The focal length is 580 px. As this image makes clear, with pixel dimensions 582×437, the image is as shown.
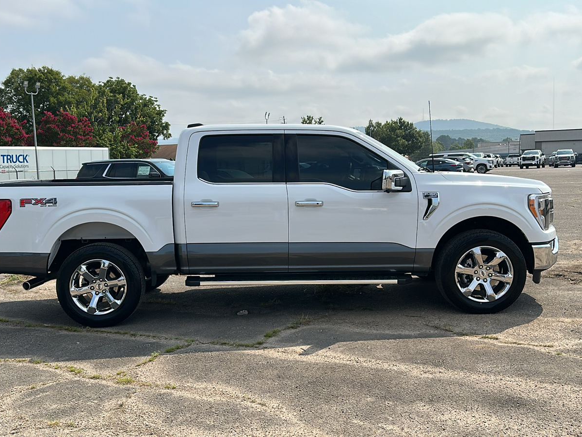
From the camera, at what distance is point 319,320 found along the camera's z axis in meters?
6.03

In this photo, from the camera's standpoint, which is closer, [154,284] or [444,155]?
[154,284]

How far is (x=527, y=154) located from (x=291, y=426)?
2289 inches

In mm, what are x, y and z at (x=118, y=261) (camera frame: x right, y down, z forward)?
(-1744, 434, 5802)

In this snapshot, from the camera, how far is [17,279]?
850 cm

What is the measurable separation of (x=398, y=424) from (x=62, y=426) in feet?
7.01

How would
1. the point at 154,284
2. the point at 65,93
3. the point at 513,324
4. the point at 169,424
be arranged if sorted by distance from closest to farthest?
the point at 169,424, the point at 513,324, the point at 154,284, the point at 65,93

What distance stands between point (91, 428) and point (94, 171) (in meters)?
14.6

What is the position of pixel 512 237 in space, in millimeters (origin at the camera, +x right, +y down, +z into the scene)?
(2378, 201, 6364)

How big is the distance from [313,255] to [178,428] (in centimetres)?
264

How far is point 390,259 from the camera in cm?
598

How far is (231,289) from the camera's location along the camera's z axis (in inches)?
302

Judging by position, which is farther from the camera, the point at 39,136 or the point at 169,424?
the point at 39,136

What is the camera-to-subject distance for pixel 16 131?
40.4 metres

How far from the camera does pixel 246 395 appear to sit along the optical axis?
13.5 ft

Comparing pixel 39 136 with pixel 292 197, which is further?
pixel 39 136

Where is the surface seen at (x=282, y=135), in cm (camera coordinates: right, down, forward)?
(-9, -86, 604)

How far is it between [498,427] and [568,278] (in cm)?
484

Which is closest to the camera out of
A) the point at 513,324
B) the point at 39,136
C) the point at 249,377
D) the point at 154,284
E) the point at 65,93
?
the point at 249,377

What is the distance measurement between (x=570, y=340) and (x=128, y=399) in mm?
3822

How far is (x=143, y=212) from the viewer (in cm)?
581

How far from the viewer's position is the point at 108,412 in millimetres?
3859

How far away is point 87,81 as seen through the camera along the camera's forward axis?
73.4 m
